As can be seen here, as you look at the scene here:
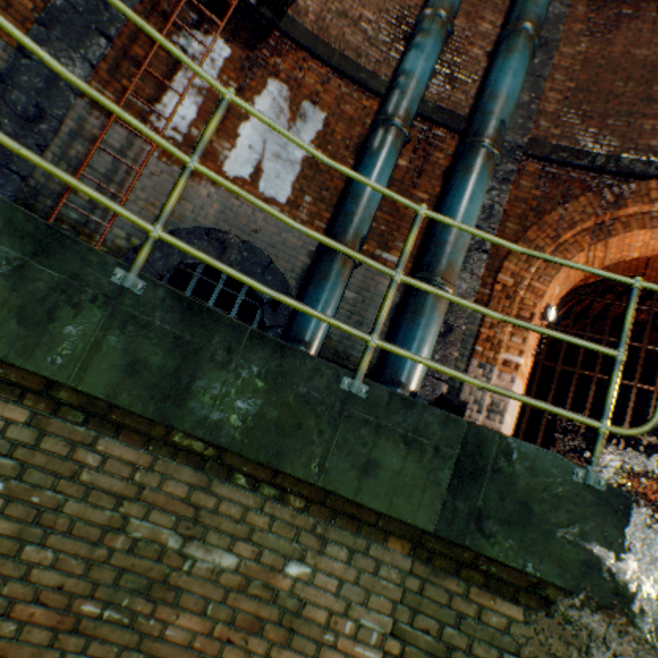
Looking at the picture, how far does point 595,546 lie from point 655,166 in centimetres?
625

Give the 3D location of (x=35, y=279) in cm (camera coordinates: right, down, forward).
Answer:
(-144, -25, 246)

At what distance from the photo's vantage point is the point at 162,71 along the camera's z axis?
20.3 feet

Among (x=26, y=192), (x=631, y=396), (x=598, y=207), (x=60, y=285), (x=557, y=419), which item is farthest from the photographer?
(x=557, y=419)

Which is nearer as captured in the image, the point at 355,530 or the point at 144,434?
the point at 144,434

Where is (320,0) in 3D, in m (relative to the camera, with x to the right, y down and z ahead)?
(-0.13, -4.87, 7.39)

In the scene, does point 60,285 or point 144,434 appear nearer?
point 60,285

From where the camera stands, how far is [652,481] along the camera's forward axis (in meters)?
18.2

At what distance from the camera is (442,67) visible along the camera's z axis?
25.8ft

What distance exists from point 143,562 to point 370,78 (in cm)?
698

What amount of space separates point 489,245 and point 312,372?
15.6 ft

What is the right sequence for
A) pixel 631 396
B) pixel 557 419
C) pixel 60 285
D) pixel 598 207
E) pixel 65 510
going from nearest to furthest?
pixel 60 285 → pixel 65 510 → pixel 598 207 → pixel 631 396 → pixel 557 419

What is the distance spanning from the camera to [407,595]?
3.17 meters

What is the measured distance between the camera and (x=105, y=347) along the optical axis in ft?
8.60

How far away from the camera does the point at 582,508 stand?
2905mm

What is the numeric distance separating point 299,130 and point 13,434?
5.66 metres

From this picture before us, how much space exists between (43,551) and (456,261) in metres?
5.34

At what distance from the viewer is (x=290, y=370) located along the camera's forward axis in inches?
119

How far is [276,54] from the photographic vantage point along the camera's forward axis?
7019mm

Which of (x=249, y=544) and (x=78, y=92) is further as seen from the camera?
(x=78, y=92)

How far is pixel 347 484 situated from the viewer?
2.97 m

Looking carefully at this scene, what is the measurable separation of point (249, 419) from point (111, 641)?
144 cm

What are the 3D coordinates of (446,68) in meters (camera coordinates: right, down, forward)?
(1.84, -4.09, 7.88)
